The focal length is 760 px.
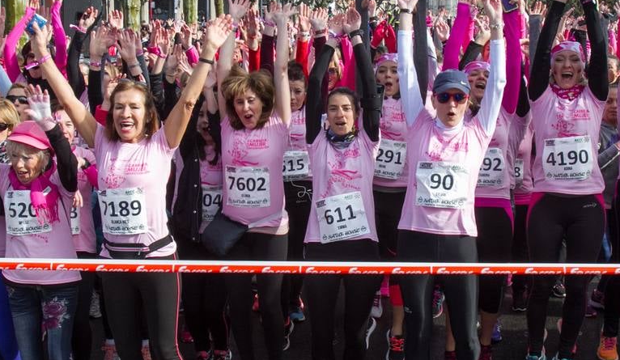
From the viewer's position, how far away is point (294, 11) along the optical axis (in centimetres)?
519

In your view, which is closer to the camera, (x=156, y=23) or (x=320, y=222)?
(x=320, y=222)

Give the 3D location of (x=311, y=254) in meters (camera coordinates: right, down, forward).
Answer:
(0.01, 0.40, 4.13)

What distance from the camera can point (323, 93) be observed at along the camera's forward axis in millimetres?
4333

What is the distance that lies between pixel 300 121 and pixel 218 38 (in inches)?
41.8

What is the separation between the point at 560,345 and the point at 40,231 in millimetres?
3065

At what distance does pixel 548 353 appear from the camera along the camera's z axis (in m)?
5.15

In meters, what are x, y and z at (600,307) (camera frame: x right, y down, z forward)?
(2.34, 1.02, 6.10)

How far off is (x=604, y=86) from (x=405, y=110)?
1.22 meters

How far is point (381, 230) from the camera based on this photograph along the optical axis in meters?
4.84

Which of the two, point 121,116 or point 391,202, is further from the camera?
point 391,202

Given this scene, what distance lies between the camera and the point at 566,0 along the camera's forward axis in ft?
14.2

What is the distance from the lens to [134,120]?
12.7 ft

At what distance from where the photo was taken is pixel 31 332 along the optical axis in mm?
4024

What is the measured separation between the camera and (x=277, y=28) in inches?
175

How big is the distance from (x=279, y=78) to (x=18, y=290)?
1783 mm

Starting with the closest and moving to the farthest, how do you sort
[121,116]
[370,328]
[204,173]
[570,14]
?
[121,116] < [204,173] < [370,328] < [570,14]

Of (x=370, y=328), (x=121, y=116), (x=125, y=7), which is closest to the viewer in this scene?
(x=121, y=116)

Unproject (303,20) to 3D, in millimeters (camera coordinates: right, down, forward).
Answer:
(-49, -1160, 5495)

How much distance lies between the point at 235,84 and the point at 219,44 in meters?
0.26

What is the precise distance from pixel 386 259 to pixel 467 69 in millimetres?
1297

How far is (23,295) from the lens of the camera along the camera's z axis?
3987mm

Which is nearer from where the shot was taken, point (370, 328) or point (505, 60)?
point (505, 60)
